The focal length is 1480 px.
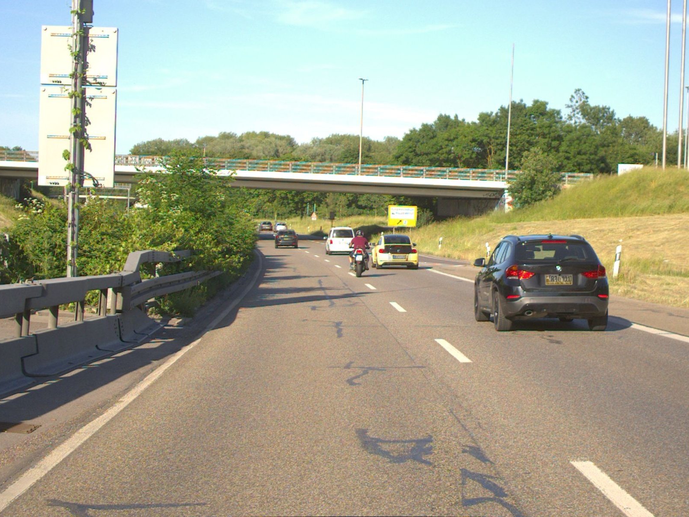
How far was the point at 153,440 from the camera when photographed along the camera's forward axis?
10.8 meters

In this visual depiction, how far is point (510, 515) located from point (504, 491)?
0.70 meters

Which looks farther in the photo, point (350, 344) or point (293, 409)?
point (350, 344)

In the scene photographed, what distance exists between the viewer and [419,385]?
581 inches

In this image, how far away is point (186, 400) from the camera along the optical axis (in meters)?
13.4

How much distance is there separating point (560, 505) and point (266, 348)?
1144cm

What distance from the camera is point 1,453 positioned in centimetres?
1003

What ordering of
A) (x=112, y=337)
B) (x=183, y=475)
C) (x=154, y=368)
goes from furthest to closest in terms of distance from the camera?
1. (x=112, y=337)
2. (x=154, y=368)
3. (x=183, y=475)

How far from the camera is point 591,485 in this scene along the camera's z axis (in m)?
8.96

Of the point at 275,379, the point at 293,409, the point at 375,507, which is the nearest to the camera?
the point at 375,507

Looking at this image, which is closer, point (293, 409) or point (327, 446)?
point (327, 446)

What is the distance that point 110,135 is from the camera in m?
25.6

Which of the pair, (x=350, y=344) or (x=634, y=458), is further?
(x=350, y=344)

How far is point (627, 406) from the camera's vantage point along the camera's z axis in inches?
517

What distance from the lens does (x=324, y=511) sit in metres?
8.11

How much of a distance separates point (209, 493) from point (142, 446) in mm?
1992

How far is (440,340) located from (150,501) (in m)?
13.0

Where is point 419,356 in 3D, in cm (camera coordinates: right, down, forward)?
(93, 120, 1827)

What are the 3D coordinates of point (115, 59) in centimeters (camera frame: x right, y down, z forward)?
(-398, -343, 2559)

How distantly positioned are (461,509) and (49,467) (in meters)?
2.87

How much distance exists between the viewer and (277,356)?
1815 cm

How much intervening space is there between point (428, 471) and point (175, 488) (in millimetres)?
1610

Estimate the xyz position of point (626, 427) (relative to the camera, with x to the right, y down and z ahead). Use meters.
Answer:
(2.24, 1.33, 11.69)
